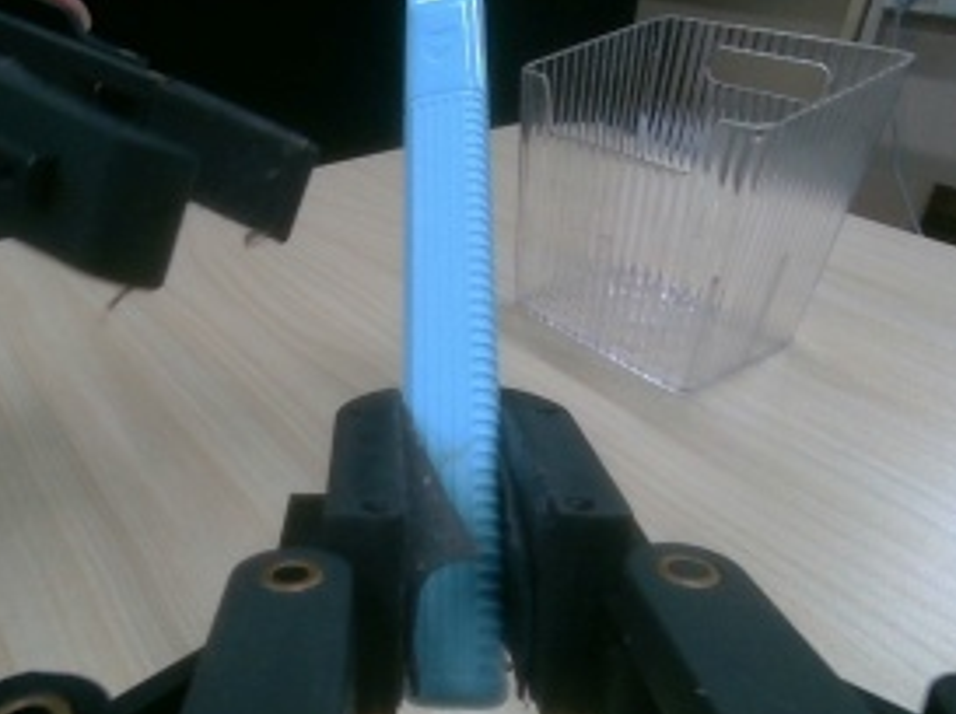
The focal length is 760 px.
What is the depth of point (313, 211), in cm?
45.1
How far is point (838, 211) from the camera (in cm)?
28.8
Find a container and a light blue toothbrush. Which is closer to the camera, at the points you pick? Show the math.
Container: at (670, 239), depth ≈ 27.0 cm
Light blue toothbrush: at (446, 288), depth ≈ 8.8 cm
Comparison: 8.8 < 27.0
Closer: light blue toothbrush
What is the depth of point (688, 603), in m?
0.063
